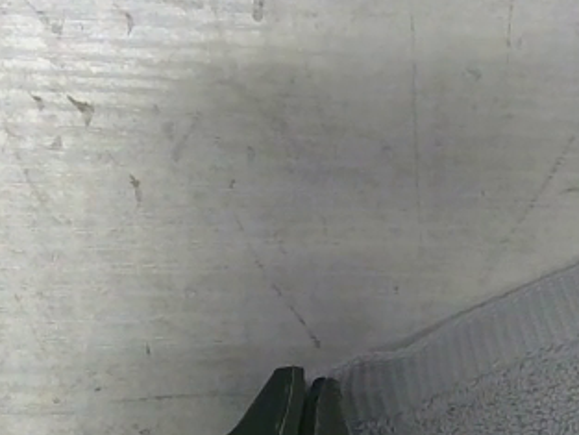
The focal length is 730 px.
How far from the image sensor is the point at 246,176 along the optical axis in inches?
5.73

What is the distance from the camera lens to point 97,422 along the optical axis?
14.8cm

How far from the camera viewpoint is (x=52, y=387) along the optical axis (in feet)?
0.48

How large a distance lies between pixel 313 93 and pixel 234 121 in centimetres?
1.6

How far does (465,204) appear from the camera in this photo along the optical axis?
150 millimetres

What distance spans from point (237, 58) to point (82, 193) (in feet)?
0.13

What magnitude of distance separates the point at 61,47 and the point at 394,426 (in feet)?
0.34

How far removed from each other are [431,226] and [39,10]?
85 millimetres

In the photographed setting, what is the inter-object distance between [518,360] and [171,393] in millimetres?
76

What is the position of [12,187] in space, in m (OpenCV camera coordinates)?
(-0.052, -0.005, 0.142)

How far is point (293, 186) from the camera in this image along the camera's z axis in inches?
5.77

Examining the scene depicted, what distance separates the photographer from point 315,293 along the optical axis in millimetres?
149

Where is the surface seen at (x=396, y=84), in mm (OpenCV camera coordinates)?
(21, -26, 146)

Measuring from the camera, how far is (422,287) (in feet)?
0.50

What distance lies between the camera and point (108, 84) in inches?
5.56

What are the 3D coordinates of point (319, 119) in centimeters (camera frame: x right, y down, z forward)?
(0.6, -1.9, 14.6)

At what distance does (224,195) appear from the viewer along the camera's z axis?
5.73 inches

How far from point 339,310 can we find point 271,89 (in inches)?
1.81
